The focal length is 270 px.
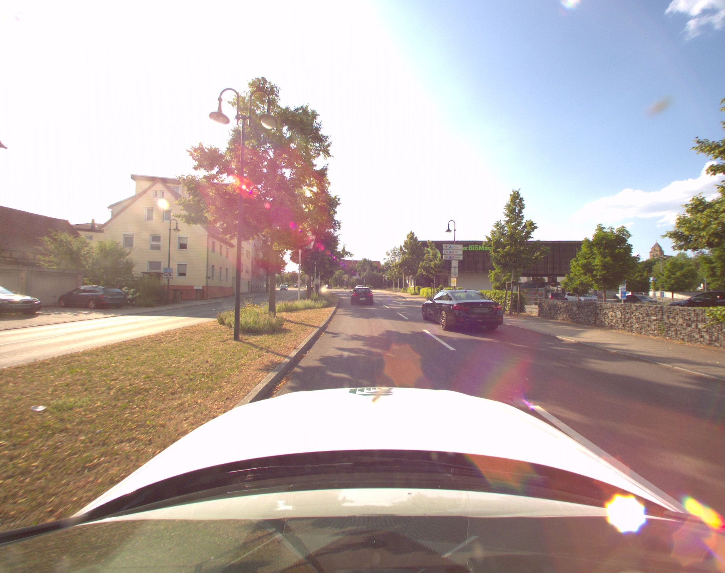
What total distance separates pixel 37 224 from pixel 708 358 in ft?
167

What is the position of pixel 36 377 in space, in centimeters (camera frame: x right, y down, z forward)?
(-503, 138, 412)

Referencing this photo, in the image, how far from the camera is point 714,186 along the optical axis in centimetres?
564

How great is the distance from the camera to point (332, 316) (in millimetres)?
13409

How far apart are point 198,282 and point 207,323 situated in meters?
21.7

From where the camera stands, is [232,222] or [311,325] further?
[311,325]

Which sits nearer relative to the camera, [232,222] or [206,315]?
[232,222]

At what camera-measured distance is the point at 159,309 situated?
61.2 ft

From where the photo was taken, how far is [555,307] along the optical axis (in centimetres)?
1133

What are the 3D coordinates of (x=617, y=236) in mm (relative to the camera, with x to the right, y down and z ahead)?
(15533, -2939, 16860)

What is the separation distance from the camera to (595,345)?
657cm

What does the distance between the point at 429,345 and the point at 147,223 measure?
3280cm

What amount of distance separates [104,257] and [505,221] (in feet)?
93.4

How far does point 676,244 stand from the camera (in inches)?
236

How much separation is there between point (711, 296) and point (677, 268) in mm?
24915

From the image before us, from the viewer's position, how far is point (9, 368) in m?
4.51

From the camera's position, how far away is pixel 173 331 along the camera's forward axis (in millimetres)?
8280

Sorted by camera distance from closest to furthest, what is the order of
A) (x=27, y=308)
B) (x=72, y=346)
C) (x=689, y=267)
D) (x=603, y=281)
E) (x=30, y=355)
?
1. (x=30, y=355)
2. (x=72, y=346)
3. (x=27, y=308)
4. (x=603, y=281)
5. (x=689, y=267)

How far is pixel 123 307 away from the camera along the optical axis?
61.5ft

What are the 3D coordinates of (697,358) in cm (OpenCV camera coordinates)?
(641, 142, 528)

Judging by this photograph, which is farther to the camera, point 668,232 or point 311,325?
point 311,325

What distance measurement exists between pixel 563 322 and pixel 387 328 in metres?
6.88

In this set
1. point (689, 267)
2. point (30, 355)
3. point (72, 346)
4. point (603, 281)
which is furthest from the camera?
point (689, 267)
